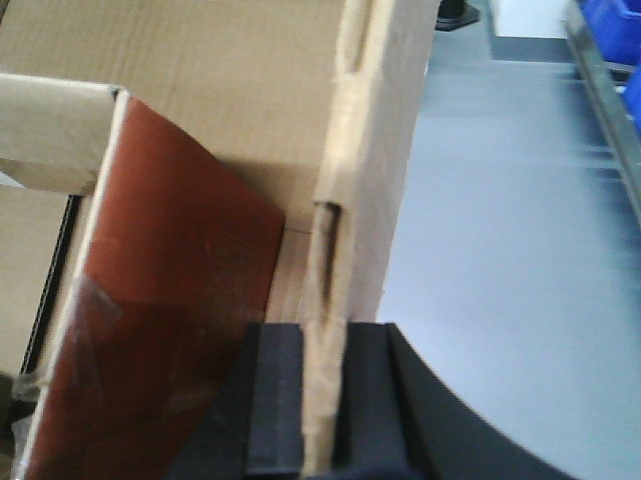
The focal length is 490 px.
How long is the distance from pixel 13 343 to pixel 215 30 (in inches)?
8.80

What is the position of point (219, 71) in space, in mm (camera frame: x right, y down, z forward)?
(-63, -97, 313)

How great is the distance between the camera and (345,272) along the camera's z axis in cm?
9.3

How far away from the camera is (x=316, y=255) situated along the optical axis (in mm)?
92

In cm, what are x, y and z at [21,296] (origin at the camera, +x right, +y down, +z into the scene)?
(-17.2, 4.2, 28.8)

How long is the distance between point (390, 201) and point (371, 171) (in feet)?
0.190

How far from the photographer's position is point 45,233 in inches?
11.73

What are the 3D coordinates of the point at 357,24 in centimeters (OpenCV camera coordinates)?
(0.7, -4.1, 10.2)

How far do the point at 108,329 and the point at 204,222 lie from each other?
0.193 feet

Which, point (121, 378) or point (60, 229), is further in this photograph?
point (60, 229)

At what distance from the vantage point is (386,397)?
0.283 feet

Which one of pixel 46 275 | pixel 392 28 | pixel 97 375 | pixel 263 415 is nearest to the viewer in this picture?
pixel 263 415

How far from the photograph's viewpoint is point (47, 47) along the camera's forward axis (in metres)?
0.335

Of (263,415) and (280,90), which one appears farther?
(280,90)

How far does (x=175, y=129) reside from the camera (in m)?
0.183

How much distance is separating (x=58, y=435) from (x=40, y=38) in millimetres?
294

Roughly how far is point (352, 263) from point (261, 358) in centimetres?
2.5

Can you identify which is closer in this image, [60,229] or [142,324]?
[142,324]

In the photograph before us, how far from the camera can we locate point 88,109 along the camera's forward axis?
19.0cm

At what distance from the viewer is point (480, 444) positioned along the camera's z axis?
69 mm

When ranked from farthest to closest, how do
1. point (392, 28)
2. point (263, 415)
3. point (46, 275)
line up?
point (46, 275), point (392, 28), point (263, 415)

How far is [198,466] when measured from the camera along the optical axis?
0.225 feet
